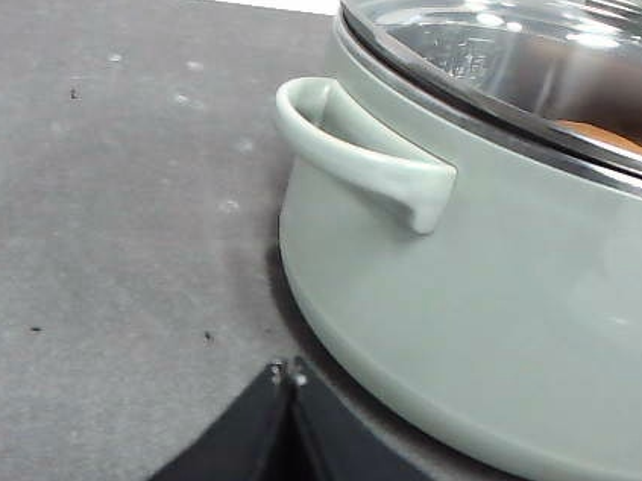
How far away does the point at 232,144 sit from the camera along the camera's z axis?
18.20 inches

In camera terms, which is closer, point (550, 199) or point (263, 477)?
point (263, 477)

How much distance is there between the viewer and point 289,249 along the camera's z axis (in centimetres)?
31.0

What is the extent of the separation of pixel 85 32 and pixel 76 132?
7.41 inches

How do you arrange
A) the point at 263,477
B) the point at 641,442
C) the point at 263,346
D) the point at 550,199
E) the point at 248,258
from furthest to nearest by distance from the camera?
the point at 248,258 > the point at 263,346 > the point at 641,442 > the point at 550,199 > the point at 263,477

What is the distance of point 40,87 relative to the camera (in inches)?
18.79

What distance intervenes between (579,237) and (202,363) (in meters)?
0.16

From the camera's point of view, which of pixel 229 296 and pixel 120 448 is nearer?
pixel 120 448

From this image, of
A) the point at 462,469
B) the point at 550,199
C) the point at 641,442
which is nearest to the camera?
the point at 550,199

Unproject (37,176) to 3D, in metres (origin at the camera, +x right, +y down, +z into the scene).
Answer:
(-0.160, -0.036, 0.383)

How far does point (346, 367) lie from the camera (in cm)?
28.4

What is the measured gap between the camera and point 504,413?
0.793ft

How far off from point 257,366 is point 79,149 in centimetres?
20.4

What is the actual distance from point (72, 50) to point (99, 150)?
168mm

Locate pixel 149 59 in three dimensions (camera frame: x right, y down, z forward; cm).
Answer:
(-14.0, -14.8, 55.8)

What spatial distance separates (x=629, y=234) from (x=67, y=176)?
0.990ft

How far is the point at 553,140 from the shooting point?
0.20 meters

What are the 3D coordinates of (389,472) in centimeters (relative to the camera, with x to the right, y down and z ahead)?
(0.9, 2.9, 8.7)

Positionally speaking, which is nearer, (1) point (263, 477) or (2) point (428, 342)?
(1) point (263, 477)

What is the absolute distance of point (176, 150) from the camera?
43.9cm

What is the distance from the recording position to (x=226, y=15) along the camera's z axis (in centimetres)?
68.7

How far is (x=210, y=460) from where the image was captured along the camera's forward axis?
90mm

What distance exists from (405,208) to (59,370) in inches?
5.99
